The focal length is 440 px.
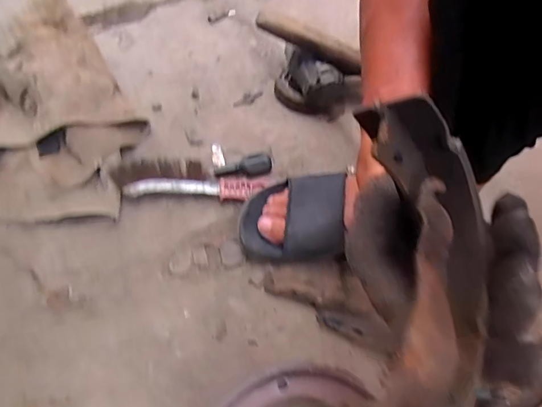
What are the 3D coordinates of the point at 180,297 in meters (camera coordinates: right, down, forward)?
(-0.109, 0.113, 0.527)

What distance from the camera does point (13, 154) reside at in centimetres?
59.8

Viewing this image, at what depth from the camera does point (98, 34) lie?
76.5 cm

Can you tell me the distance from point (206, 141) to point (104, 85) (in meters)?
0.175

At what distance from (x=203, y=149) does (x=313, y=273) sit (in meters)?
0.245

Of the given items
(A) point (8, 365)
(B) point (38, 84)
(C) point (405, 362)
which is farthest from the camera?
(B) point (38, 84)

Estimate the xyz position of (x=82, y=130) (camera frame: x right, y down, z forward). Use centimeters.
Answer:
(-25.0, -9.7, 57.9)

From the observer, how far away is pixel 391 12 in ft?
1.018

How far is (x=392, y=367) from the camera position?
218mm

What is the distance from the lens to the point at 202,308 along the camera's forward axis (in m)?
0.521

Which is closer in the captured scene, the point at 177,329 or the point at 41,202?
the point at 177,329

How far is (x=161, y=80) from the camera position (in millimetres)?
708

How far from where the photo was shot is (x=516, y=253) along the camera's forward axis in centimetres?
23.1

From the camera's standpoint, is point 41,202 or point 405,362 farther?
point 41,202

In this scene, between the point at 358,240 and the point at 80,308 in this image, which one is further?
the point at 80,308

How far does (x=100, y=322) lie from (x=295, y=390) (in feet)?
0.780

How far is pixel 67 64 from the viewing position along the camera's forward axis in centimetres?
62.1

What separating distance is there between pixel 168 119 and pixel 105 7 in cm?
31.9

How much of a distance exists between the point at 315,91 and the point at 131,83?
29.4cm

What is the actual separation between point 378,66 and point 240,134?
1.197 feet

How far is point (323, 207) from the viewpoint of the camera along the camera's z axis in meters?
0.529

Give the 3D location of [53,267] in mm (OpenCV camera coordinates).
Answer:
(-266, 78, 535)

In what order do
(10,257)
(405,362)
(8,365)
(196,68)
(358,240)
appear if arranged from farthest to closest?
(196,68) → (10,257) → (8,365) → (358,240) → (405,362)
